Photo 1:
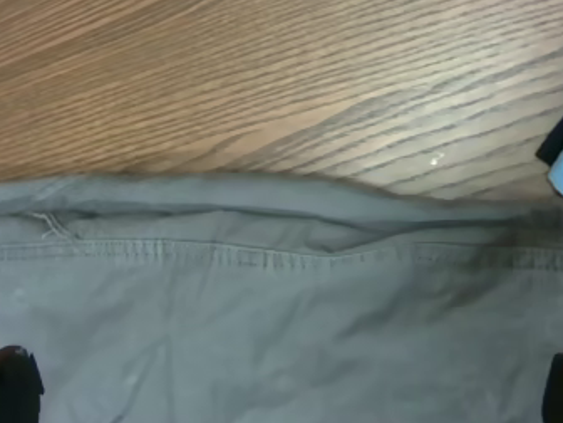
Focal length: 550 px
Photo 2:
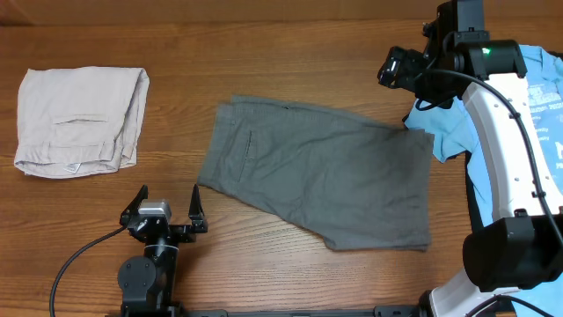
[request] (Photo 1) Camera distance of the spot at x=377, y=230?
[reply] 30.4 centimeters
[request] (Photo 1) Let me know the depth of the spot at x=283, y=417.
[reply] 32.5 centimeters
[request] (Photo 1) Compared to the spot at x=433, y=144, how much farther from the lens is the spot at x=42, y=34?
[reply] 8.1 centimeters
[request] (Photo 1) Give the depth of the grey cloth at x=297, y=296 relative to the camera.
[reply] 31.9 centimeters
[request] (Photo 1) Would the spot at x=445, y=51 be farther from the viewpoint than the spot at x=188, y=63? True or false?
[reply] False
